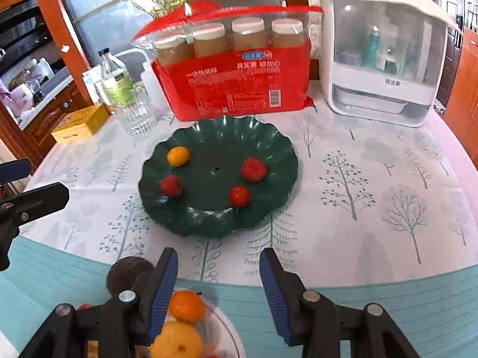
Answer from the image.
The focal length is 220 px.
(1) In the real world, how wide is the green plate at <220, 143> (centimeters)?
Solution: 24 centimeters
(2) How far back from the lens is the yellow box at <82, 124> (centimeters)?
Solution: 50 centimeters
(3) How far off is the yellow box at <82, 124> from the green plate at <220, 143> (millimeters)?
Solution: 400 millimeters
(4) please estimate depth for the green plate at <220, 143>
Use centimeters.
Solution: 38 centimeters
